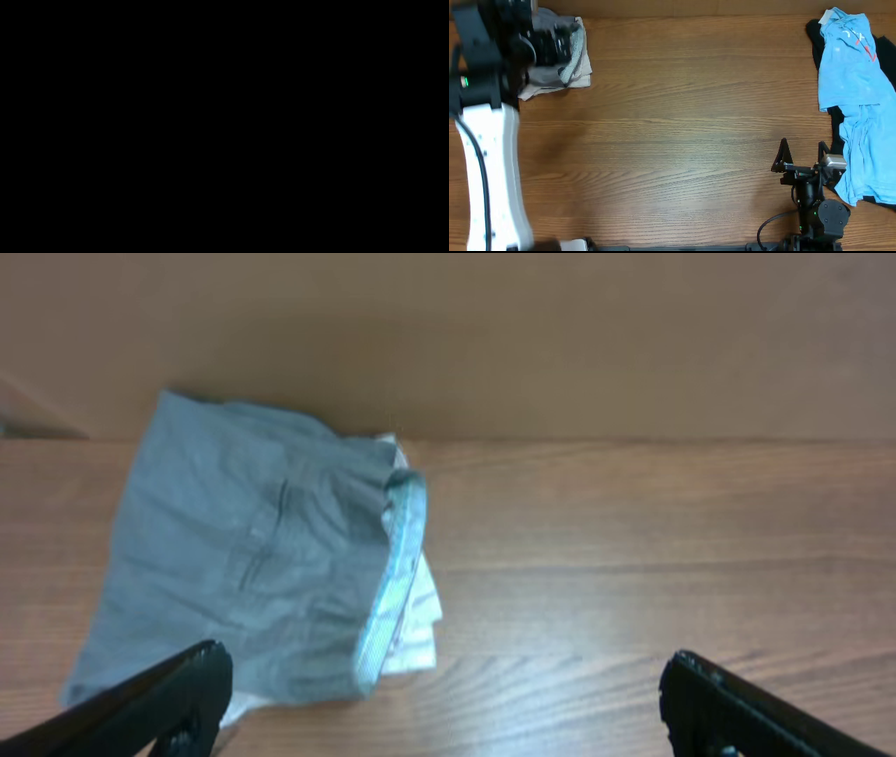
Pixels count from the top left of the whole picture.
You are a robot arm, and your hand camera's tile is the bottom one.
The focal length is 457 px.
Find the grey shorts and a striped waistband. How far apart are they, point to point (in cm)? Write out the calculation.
Grey shorts: at (252, 561), depth ≈ 38.7 cm
Striped waistband: at (399, 561), depth ≈ 40.7 cm
Offset across the image ≈ 12.4 cm
Depth offset = 40.7 - 38.7 = 2.0 cm
Straight-line distance = √(offset across the image² + depth offset²) = √(12.4² + 2.0²) = 12.6 cm
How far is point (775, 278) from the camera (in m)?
0.345
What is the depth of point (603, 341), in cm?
40.2
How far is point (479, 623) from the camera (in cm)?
45.3
